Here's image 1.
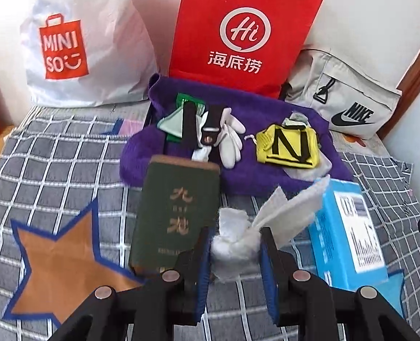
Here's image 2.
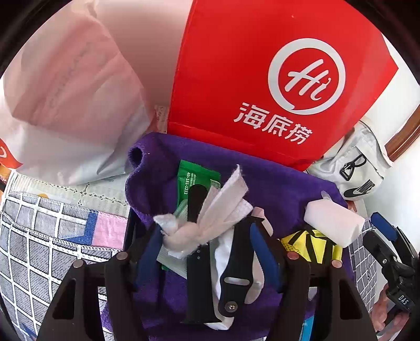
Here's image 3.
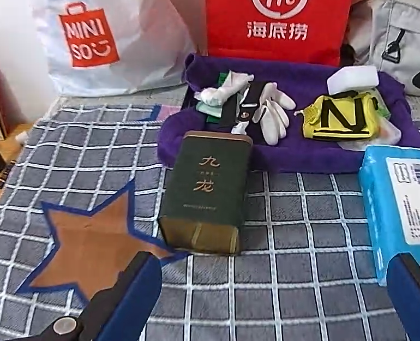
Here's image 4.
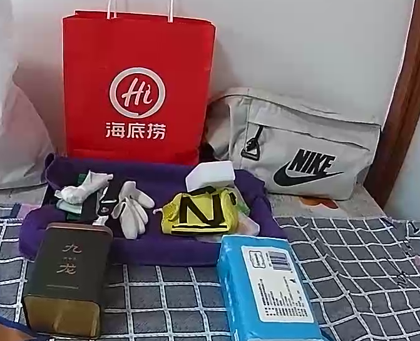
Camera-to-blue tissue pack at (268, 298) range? 0.389 meters
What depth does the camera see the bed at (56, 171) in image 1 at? 0.256 meters
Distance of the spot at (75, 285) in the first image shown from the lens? 0.180 meters
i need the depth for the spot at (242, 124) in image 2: 0.159 meters
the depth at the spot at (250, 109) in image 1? 0.419 meters
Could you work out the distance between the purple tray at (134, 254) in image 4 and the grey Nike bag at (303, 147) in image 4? 0.368 meters
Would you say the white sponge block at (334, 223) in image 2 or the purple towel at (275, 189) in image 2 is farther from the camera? the purple towel
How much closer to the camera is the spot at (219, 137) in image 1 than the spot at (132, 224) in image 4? 0.201 meters
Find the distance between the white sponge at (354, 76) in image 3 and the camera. 0.402 meters
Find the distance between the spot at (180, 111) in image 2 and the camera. 0.152 meters
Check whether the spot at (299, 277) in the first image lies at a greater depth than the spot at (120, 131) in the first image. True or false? false
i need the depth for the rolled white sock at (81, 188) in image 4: 0.526 meters
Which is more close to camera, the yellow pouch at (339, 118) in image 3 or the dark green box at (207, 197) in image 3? the dark green box
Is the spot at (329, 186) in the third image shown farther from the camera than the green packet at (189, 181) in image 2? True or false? true
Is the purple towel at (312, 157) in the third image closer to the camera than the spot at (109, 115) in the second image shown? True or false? false
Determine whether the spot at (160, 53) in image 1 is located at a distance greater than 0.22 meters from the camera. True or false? true
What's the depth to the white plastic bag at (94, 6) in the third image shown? 0.390 meters
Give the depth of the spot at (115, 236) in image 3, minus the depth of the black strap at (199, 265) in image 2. 0.237 meters
